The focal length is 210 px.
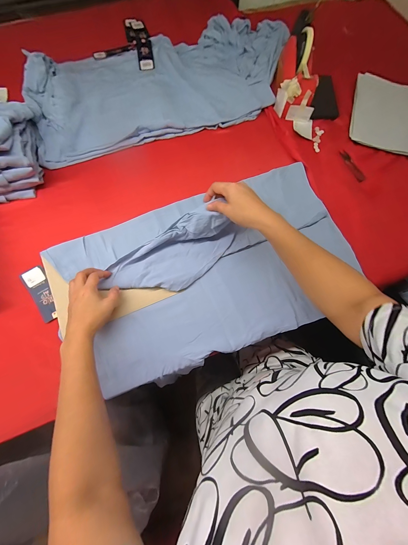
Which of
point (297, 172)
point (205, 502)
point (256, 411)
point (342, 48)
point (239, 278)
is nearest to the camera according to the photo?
point (205, 502)

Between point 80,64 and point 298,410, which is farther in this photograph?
point 80,64

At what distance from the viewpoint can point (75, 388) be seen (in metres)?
0.300

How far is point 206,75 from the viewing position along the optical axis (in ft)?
2.009

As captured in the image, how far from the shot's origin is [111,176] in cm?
53.4

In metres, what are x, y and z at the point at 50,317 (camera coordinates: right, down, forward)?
(-0.312, 0.091, 0.426)

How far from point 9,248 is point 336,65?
118.1cm

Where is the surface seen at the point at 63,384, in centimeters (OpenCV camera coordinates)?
(-20.4, 16.3, 30.5)

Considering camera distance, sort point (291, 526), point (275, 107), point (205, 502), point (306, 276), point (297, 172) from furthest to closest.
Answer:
point (275, 107), point (297, 172), point (306, 276), point (205, 502), point (291, 526)

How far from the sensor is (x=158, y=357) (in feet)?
1.346

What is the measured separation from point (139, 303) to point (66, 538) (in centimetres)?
30.2

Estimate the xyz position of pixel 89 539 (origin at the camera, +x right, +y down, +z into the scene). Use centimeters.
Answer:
(-11.7, 27.3, 21.5)

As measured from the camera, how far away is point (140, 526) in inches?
22.81

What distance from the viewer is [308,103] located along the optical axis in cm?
55.0

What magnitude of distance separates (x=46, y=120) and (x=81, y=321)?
54.5cm

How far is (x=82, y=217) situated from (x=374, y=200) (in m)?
0.717

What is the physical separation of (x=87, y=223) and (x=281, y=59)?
707 mm

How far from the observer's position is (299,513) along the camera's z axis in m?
0.157

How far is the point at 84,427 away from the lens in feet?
0.915

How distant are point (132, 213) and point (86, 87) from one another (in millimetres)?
378

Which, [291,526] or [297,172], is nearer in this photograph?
[291,526]

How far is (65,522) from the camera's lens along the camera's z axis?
22.0 cm

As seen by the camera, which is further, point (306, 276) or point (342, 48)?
point (342, 48)
